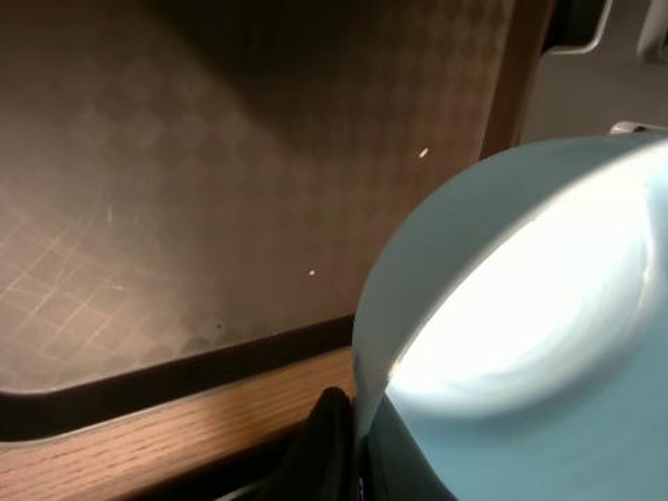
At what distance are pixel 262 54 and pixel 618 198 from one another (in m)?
0.140

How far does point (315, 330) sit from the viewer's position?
26.1 centimetres

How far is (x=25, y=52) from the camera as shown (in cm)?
14.3

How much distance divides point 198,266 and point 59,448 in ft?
0.348

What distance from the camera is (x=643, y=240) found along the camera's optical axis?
0.120 metres

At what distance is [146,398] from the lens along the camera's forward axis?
0.210 meters

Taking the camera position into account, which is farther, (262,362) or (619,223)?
(262,362)

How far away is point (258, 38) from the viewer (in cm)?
17.9

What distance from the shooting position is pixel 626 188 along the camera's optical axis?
0.360ft

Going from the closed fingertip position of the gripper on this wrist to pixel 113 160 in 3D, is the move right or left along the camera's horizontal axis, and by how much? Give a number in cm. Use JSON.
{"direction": "left", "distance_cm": 8.3}

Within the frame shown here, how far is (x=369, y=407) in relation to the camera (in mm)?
75

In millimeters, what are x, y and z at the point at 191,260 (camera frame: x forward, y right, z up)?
(203, -63, -5)

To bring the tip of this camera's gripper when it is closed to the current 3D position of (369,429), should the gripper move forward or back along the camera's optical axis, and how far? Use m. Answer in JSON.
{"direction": "back", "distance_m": 0.022}

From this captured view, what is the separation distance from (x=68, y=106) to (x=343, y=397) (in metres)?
0.137

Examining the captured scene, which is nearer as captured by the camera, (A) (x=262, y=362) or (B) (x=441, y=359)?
(B) (x=441, y=359)

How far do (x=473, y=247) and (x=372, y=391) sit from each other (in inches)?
1.14

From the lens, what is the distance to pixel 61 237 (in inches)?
6.68

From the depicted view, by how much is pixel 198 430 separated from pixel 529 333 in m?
0.193

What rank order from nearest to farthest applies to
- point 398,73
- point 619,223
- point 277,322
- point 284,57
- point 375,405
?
1. point 375,405
2. point 619,223
3. point 284,57
4. point 398,73
5. point 277,322

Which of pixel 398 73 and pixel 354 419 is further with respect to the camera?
pixel 398 73

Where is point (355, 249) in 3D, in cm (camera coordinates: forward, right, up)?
(25.5, 1.2, 0.0)

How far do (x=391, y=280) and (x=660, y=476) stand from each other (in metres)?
0.102

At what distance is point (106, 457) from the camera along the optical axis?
225mm

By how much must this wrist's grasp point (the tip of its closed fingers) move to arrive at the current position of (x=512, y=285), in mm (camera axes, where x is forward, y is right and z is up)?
(29, 48, 24)

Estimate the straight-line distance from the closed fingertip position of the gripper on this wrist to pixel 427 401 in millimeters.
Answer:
44

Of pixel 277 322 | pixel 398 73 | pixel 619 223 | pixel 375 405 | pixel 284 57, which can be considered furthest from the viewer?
pixel 277 322

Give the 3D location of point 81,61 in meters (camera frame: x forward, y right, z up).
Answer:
(0.151, -0.084, 0.063)
